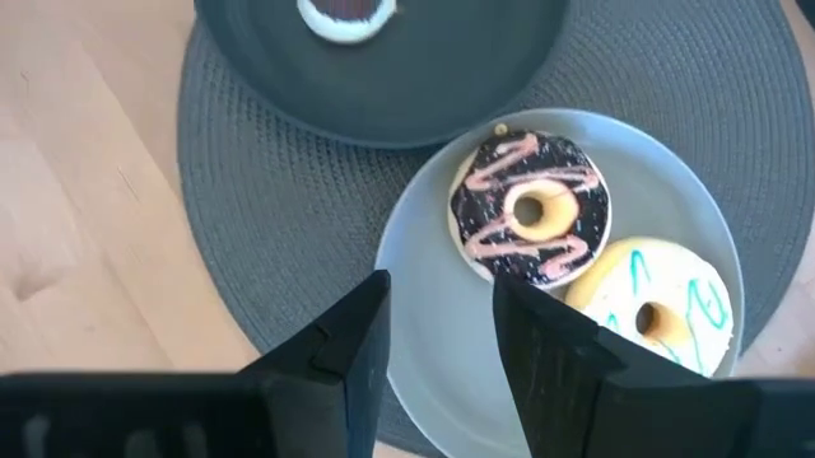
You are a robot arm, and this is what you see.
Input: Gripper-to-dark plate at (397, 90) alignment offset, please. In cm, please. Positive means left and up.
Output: (1.5, 4.8)
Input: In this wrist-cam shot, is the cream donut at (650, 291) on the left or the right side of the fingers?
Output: right
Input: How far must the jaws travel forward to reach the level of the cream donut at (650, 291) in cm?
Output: 8.3
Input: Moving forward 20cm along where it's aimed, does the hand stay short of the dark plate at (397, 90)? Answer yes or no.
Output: No.
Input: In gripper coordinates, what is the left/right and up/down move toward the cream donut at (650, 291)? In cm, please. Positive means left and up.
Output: (-11.0, -4.4)
